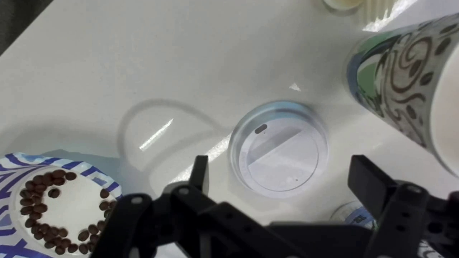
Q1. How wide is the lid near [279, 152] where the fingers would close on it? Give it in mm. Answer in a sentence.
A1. The breadth of the lid near [279, 152] is about 93 mm.

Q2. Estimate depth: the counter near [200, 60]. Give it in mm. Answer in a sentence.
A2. From where the picture was taken, the counter near [200, 60] is about 212 mm away.

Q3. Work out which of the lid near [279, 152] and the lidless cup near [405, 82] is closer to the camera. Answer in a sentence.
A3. Looking at the lid near [279, 152] and the lidless cup near [405, 82], what sits nearer the lens is the lidless cup.

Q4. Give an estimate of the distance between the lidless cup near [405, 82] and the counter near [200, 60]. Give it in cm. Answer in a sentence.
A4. The estimated distance from the counter near [200, 60] to the lidless cup near [405, 82] is 14.1 cm.

